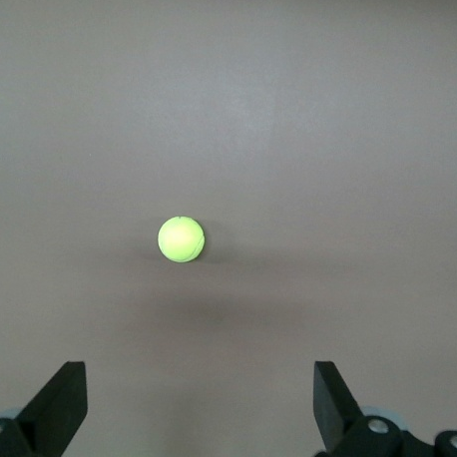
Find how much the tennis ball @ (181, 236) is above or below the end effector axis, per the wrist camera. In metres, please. 0.009 metres up
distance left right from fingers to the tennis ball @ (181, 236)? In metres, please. 0.052 metres to the left
